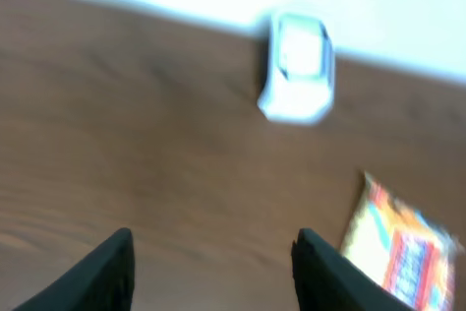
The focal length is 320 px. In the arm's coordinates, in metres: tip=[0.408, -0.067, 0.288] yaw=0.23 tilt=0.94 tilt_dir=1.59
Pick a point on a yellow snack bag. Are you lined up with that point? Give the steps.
Yellow snack bag: pixel (399, 247)
Going straight down, the gripper lands at: (135, 278)
Gap right in the image ≈ 0.314 m
Gap up in the image ≈ 0.037 m
Image right, in the arm's axes = (cos(yaw), sin(yaw)) = (cos(0.23), sin(0.23)) = (0.974, 0.228)
Image up, in the arm's axes = (-sin(yaw), cos(yaw)) = (-0.228, 0.974)
Move = gap right × image right + gap up × image up = 0.314 × (0.974, 0.228) + 0.037 × (-0.228, 0.974) = (0.297, 0.108) m
Goal = tip + move = (0.408, -0.067) + (0.297, 0.108) = (0.705, 0.041) m
Distance to move = √(0.297² + 0.108²) = 0.316 m
Lined up (within 0.02 m)? 0.316 ≥ 0.02, so no
